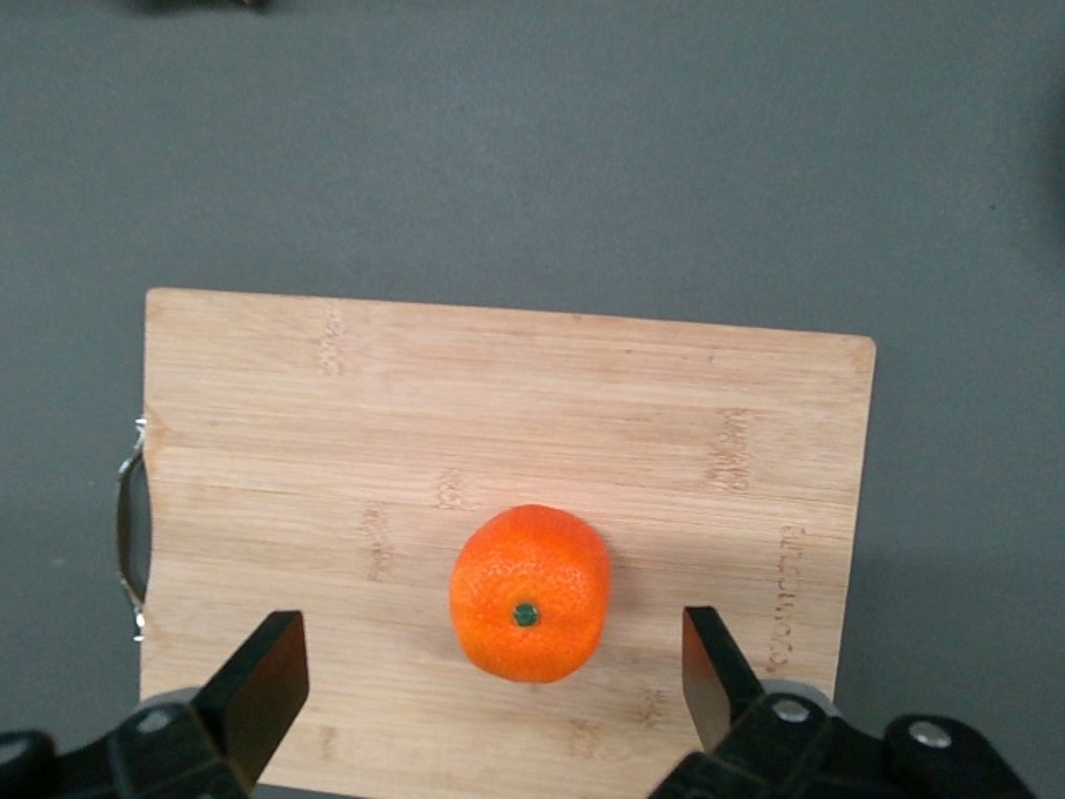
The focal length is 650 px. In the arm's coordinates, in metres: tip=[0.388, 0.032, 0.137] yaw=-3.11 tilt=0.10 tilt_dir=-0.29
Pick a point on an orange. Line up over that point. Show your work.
Orange: at (530, 578)
Going straight down, the gripper lands at: (530, 559)
Error right in the picture: about 0.000 m
Error up in the picture: about -0.006 m
Picture right, in the arm's axes = (cos(yaw), sin(yaw)) = (cos(-3.11), sin(-3.11)) = (-1.000, -0.032)
Picture up, in the arm's axes = (-sin(yaw), cos(yaw)) = (0.032, -1.000)
Move = error right * picture right + error up * picture up = 0.000 * (-1.000, -0.032) + (-0.006) * (0.032, -1.000) = (0.000, 0.006) m
Target = tip + move = (0.388, 0.032) + (0.000, 0.006) = (0.388, 0.038) m
Length of the move = sqrt(0.000^2 + 0.006^2) = 0.006 m
Already lined up (within 0.02 m)? 0.006 < 0.02, so yes
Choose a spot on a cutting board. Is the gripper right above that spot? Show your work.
Cutting board: at (335, 440)
Going straight down, the gripper lands at: (530, 559)
Error right in the picture: about -0.097 m
Error up in the picture: about 0.040 m
Picture right, in the arm's axes = (cos(yaw), sin(yaw)) = (cos(-3.11), sin(-3.11)) = (-1.000, -0.032)
Picture up, in the arm's axes = (-sin(yaw), cos(yaw)) = (0.032, -1.000)
Move = error right * picture right + error up * picture up = -0.097 * (-1.000, -0.032) + 0.040 * (0.032, -1.000) = (0.098, -0.037) m
Target = tip + move = (0.388, 0.032) + (0.098, -0.037) = (0.486, -0.005) m
Length of the move = sqrt(0.098^2 + (-0.037)^2) = 0.105 m
Lined up (within 0.02 m)? 0.105 >= 0.02, so no
